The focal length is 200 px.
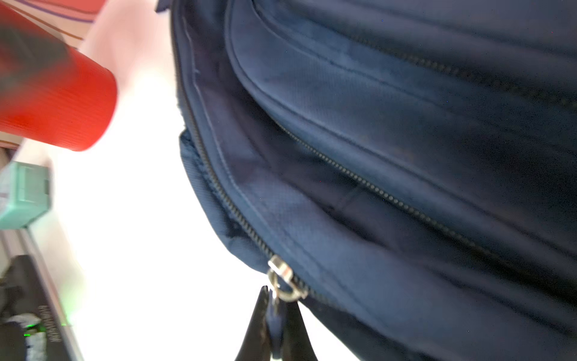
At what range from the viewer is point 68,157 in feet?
0.817

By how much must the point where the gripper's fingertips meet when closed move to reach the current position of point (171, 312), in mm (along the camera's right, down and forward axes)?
(-93, 53, 75)

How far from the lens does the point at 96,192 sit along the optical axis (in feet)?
0.730

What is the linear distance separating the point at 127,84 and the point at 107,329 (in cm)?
23.9

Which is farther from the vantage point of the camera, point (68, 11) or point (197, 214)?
point (68, 11)

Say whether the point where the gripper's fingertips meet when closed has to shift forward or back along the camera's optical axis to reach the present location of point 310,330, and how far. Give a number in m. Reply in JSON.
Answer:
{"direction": "forward", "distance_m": 0.039}

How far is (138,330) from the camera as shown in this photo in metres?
0.177

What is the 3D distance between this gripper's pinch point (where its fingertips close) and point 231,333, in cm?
8.8

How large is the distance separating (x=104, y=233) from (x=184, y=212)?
10.2 centimetres

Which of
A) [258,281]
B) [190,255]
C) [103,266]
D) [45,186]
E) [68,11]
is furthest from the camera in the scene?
[68,11]

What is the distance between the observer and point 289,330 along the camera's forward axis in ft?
0.218

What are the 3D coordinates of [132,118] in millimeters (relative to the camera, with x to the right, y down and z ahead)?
(-165, -64, 224)

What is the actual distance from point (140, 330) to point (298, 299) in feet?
0.571

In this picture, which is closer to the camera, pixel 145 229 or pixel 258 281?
pixel 258 281

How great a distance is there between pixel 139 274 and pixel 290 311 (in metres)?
0.179

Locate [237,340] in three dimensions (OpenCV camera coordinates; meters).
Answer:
(-0.032, 0.111, 0.149)

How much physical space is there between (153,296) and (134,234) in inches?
2.30

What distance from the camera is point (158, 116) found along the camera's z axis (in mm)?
212

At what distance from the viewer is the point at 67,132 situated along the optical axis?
214 millimetres

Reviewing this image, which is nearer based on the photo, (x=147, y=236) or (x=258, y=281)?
(x=258, y=281)

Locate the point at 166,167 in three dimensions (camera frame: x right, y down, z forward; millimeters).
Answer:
(-112, -11, 198)

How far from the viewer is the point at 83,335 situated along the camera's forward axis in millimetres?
195

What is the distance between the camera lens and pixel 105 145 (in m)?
0.231

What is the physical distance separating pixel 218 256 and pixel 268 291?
0.323 feet

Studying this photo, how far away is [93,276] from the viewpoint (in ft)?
0.668

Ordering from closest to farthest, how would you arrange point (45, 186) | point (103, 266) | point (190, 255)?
point (190, 255) < point (103, 266) < point (45, 186)

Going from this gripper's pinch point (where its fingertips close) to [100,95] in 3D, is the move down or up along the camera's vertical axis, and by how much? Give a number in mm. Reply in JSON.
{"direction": "up", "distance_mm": 137}
